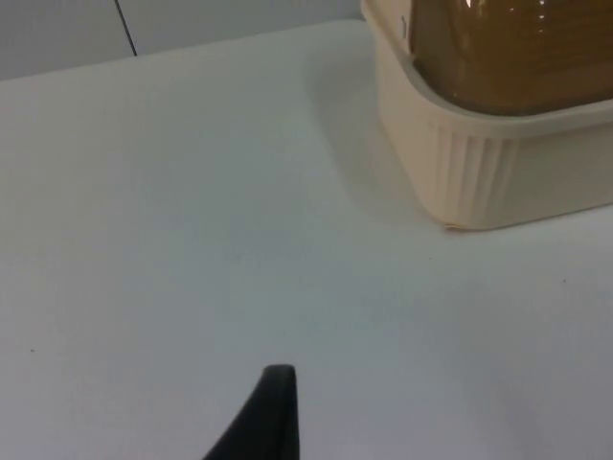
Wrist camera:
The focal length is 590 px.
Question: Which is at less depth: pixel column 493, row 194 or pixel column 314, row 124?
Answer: pixel column 493, row 194

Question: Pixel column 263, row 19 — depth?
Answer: about 739 mm

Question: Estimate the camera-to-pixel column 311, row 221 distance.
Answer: about 531 mm

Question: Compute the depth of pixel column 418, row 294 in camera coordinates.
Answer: about 469 mm

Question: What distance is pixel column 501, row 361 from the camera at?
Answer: about 426 mm

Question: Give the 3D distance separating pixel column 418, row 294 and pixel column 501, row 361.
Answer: about 81 mm

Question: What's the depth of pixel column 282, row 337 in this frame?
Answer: about 453 mm

